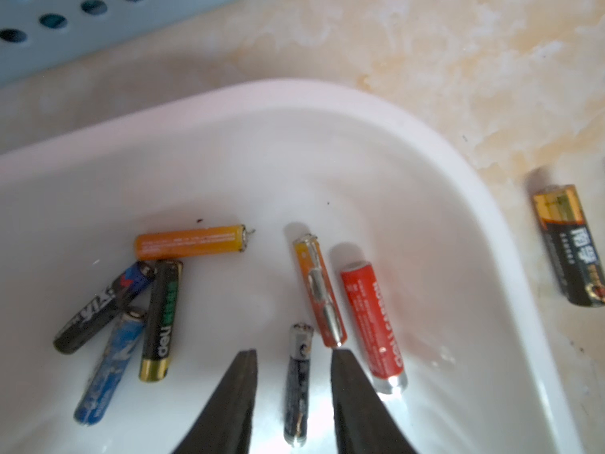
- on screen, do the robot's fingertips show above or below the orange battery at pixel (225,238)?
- The robot's fingertips appear below the orange battery at pixel (225,238) in the photo.
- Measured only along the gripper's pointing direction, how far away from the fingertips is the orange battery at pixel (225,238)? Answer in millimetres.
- That'd be 31 millimetres.
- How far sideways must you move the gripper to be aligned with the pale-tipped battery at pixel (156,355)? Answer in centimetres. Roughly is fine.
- Looks like 5 centimetres left.
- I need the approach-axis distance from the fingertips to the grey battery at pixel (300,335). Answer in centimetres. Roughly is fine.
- Around 2 centimetres to go.
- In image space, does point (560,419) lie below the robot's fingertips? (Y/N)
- Y.
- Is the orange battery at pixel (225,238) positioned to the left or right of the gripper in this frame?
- Should be left.
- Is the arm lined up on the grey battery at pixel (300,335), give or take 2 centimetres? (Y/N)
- Y
